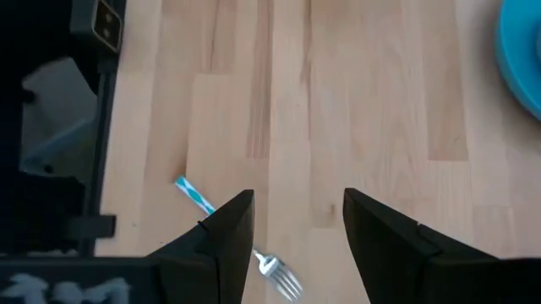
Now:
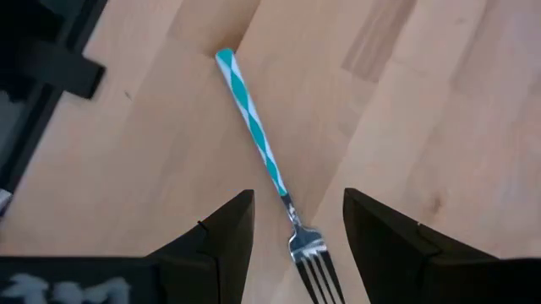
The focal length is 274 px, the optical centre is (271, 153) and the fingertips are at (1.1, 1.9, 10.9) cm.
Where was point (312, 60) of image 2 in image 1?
[228, 160]
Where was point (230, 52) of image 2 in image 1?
[182, 178]
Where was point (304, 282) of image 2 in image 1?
[280, 288]
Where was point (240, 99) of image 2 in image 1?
[197, 200]
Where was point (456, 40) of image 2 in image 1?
[300, 116]
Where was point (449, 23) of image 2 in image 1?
[292, 108]
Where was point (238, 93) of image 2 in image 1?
[195, 197]
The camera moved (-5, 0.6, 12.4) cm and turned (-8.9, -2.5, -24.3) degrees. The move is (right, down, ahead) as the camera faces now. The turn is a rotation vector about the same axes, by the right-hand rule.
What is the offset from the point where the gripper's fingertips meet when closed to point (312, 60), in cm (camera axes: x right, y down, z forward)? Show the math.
Same point in image 1: (228, 160)
Lens distortion: small
Corrected for the turn = (228, 160) rotated by (8.9, 2.5, 24.3) degrees = (249, 103)
Disparity in x = 249 - 312 = -63 px
Pixels from centre = 249 - 271 = -22 px
Depth = (focal length * move right - pixels from centre * move ahead) / disparity = (274 * (-5) - (-22) * 12.4) / (-63) = (-1370 - (-272.8)) / (-63) = -1097.2 / (-63) = 17.4 cm
Right of the camera = (x - centre x) * depth / focal length = (312 - 271) * 17.4 / 274 = 2.6 cm
Down from the camera = (y - centre y) * depth / focal length = (60 - 153) * 17.4 / 274 = -5.9 cm
Offset = (right, down, depth) - fingertips = (2.6, -5.9, 17.4) - (1.1, 1.9, 10.9) = (1.5, -7.8, 6.5) cm
Between the fingers? no
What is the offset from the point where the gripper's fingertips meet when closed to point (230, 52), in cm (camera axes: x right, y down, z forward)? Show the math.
Same point in image 1: (182, 178)
Lens distortion: small
Corrected for the turn = (182, 178) rotated by (8.9, 2.5, 24.3) degrees = (201, 100)
Disparity in y = 100 - 52 = 48 px
Pixels from centre = 100 - 153 = -53 px
Depth = (focal length * move down - pixels from centre * move ahead) / disparity = (274 * 0.6 - (-53) * 12.4) / 48 = (164.4 - (-657.2)) / 48 = 821.6 / 48 = 17.1 cm
Right of the camera = (x - centre x) * depth / focal length = (230 - 271) * 17.1 / 274 = -2.6 cm
Down from the camera = (y - centre y) * depth / focal length = (52 - 153) * 17.1 / 274 = -6.3 cm
Offset = (right, down, depth) - fingertips = (-2.6, -6.3, 17.1) - (1.1, 1.9, 10.9) = (-3.7, -8.2, 6.2) cm
Between the fingers? no
